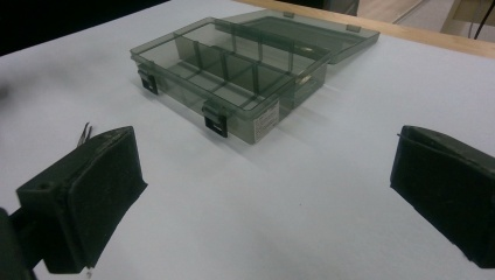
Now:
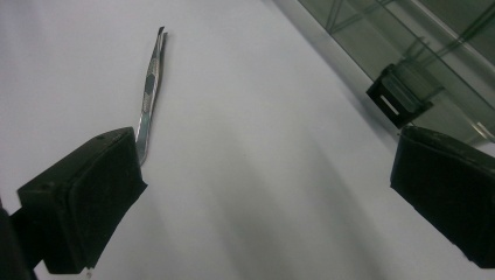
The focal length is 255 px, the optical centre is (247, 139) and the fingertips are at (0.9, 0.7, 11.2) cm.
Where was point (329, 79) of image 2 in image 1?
[189, 127]
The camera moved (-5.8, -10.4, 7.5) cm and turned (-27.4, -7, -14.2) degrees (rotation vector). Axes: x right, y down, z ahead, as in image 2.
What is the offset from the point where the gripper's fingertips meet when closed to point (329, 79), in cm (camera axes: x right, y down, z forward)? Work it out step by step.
Match in image 1: (189, 127)
Lens distortion: small
With the camera's turn undone = (189, 127) rotated by (27.4, 7, 14.2) degrees = (237, -19)
Parallax in y = -19 - 79 = -98 px
Pixels from centre = -19 - 139 = -158 px
Depth = (focal length * move down - pixels from centre * move ahead) / parallax = (255 * (-10.4) - (-158) * 7.5) / (-98) = (-2652 - (-1185)) / (-98) = -1467 / (-98) = 15.0 cm
Right of the camera = (x - centre x) * depth / focal length = (329 - 247) * 15.0 / 255 = 4.8 cm
Down from the camera = (y - centre y) * depth / focal length = (79 - 139) * 15.0 / 255 = -3.5 cm
Offset = (right, down, depth) - fingertips = (4.8, -3.5, 15.0) - (0.9, 0.7, 11.2) = (3.9, -4.2, 3.8) cm
Between the fingers? no
